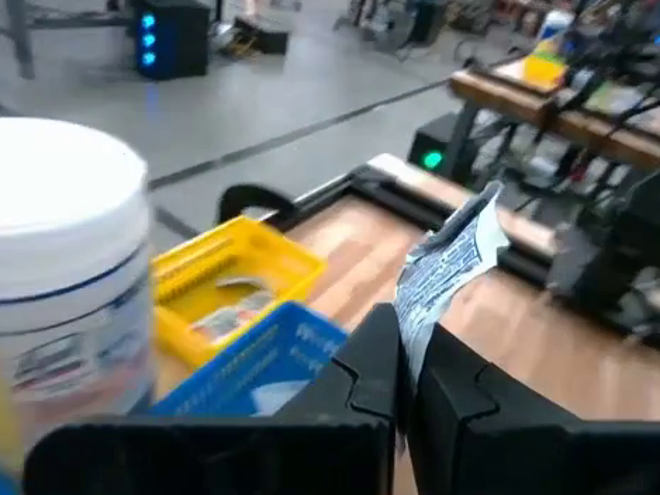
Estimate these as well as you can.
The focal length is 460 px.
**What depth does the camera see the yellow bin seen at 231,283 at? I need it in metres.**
0.466 m

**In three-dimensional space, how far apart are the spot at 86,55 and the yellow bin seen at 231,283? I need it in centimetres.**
368.3 cm

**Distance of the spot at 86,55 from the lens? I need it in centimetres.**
341.3 cm

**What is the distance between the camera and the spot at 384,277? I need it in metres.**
0.541 m

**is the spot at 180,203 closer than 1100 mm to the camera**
no

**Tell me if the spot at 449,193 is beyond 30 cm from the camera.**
yes

